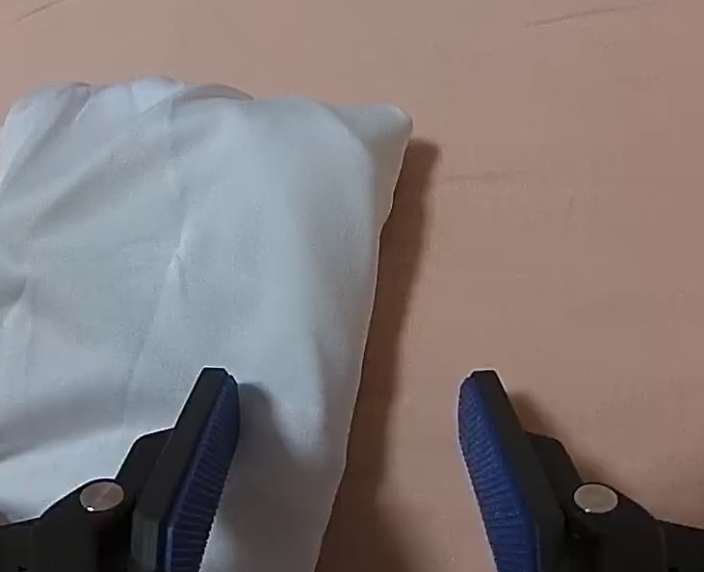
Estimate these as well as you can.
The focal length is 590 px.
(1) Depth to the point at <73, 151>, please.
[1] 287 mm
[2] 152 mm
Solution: [2]
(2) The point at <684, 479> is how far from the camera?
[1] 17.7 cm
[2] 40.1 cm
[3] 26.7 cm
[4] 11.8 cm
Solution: [4]
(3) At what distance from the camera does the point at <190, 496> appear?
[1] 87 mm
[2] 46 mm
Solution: [1]
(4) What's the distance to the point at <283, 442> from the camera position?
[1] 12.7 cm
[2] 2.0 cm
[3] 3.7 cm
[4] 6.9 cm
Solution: [1]
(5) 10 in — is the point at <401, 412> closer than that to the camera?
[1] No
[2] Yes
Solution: [2]
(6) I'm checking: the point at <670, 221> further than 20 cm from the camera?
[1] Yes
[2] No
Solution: [2]
